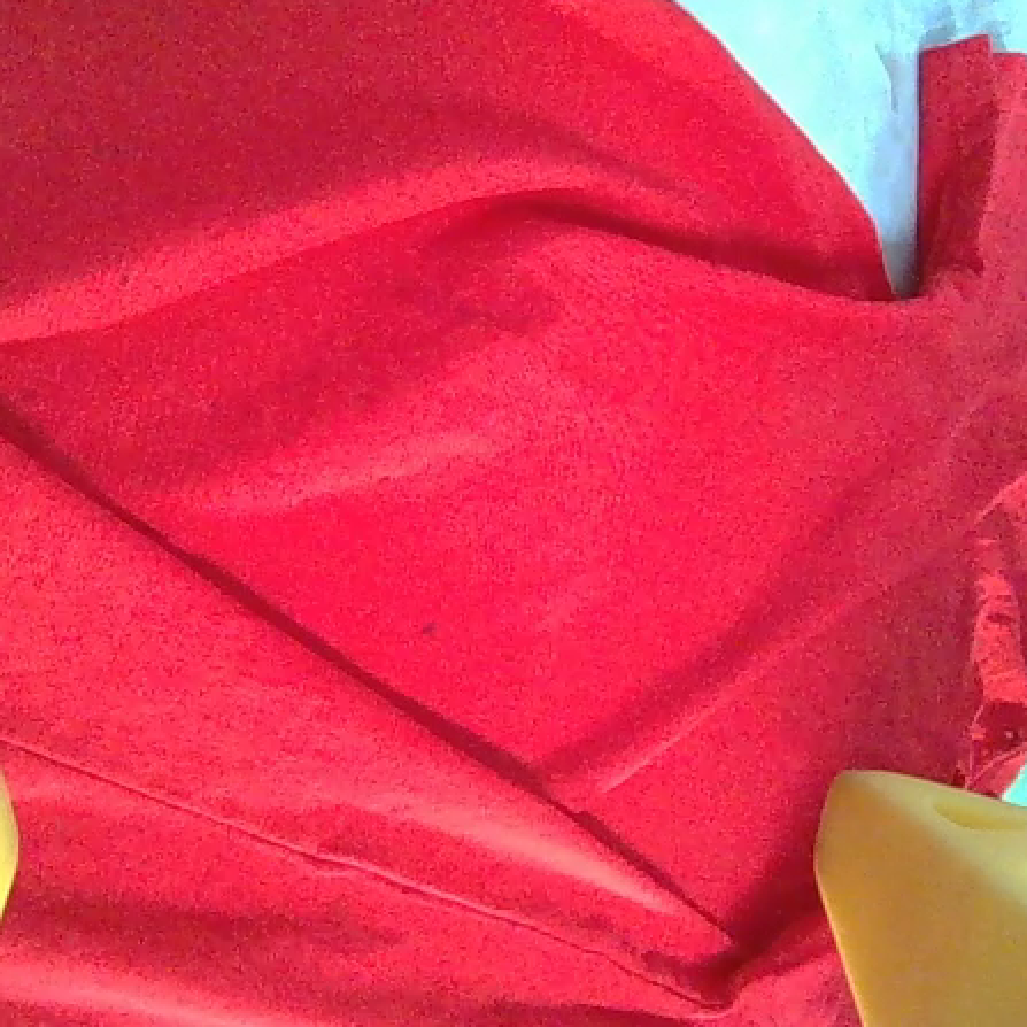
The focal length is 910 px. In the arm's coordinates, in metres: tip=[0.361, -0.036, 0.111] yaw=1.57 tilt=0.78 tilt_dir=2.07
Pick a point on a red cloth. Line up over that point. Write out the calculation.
Red cloth: pixel (309, 394)
Going straight down, the gripper lands at: (79, 629)
Offset right in the picture ≈ 0.050 m
Offset up in the picture ≈ 0.042 m
Picture right, in the arm's axes = (cos(yaw), sin(yaw)) = (cos(1.57), sin(1.57)) = (0.001, 1.000)
Picture up, in the arm's axes = (-sin(yaw), cos(yaw)) = (-1.000, 0.001)
Move = offset right × picture right + offset up × picture up = 0.050 × (0.001, 1.000) + 0.042 × (-1.000, 0.001) = (-0.042, 0.050) m
New position = tip + move = (0.361, -0.036) + (-0.042, 0.050) = (0.319, 0.014) m
Distance to move = √((-0.042)² + 0.050²) = 0.065 m
Lined up to begin with (within 0.02 m)? 0.065 ≥ 0.02, so no
